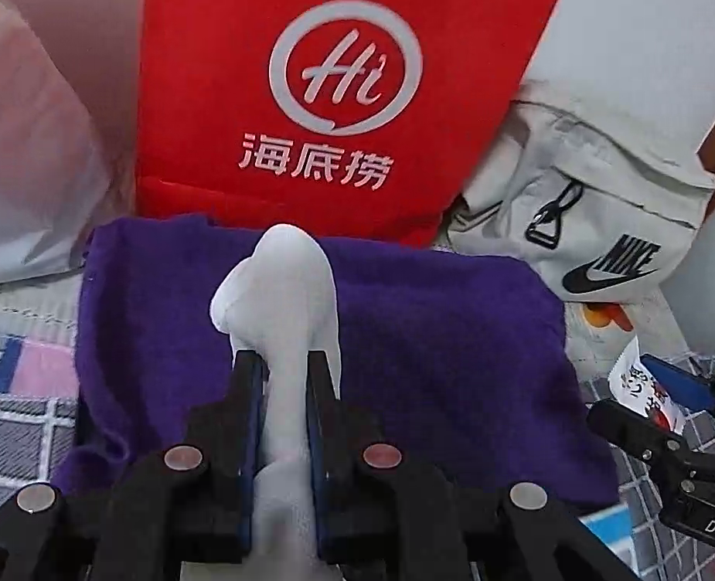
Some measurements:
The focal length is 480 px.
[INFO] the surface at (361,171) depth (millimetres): 299
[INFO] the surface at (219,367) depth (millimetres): 277
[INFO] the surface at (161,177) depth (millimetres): 282
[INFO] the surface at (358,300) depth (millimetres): 346
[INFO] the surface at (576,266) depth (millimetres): 399
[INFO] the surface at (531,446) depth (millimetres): 315
